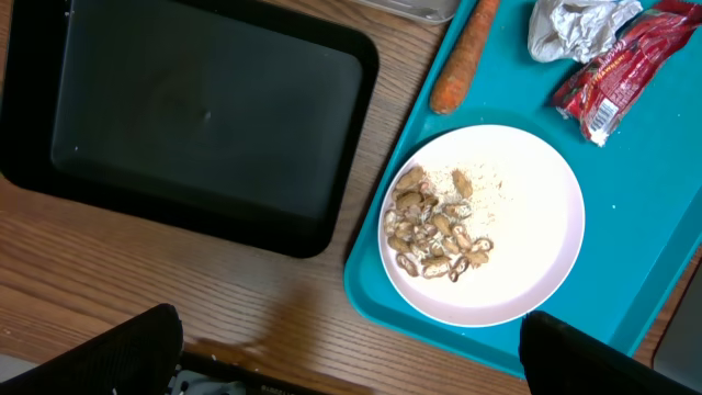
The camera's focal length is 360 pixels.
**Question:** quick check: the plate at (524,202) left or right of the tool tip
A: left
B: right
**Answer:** B

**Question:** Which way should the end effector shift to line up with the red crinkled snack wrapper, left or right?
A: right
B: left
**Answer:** A

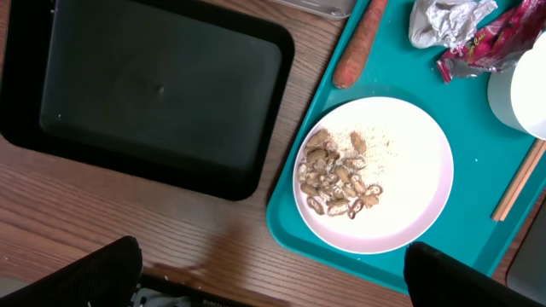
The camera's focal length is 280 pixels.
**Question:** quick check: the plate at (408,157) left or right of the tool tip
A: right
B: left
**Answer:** A

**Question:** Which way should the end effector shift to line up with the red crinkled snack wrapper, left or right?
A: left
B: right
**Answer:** B

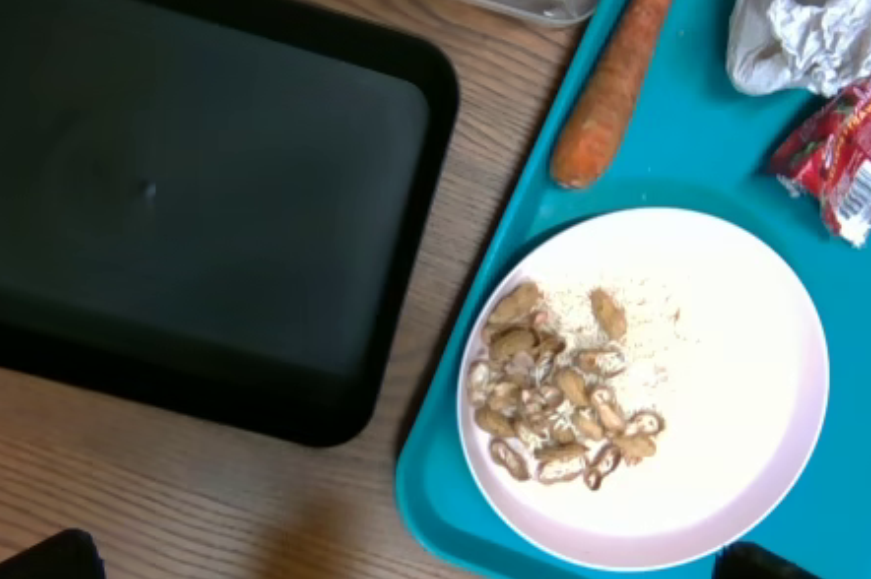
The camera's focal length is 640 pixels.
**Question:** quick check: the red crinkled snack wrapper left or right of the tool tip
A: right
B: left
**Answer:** A

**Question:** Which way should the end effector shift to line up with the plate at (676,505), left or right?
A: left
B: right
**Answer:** B

